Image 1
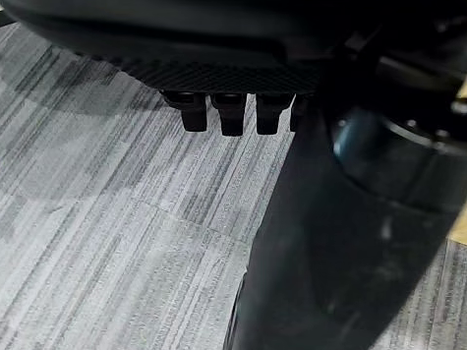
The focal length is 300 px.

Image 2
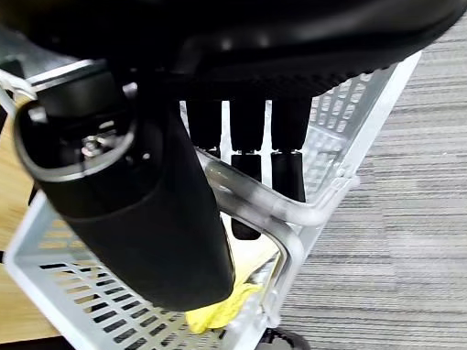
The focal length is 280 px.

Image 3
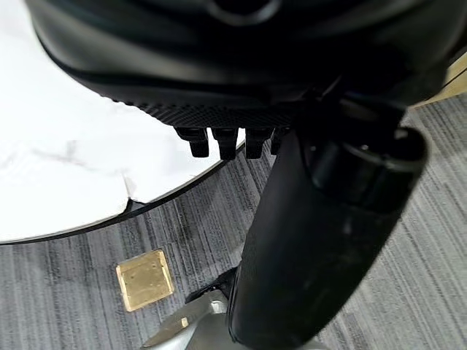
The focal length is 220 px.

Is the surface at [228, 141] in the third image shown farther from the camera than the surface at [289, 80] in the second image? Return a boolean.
true
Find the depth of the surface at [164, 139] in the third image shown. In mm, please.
296
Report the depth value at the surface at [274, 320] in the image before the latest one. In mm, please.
217
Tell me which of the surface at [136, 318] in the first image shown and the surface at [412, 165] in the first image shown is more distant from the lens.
surface at [136, 318] in the first image shown
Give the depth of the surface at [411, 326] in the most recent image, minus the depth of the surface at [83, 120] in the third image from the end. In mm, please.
-174
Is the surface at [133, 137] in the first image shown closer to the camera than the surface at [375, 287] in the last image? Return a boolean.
false
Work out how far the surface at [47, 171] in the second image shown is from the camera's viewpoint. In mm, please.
53
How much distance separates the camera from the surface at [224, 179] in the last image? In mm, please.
676
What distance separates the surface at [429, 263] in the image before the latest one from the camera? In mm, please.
548
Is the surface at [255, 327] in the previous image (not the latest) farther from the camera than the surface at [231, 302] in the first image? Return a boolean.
false
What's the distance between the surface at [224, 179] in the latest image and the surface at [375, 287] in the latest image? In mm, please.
527
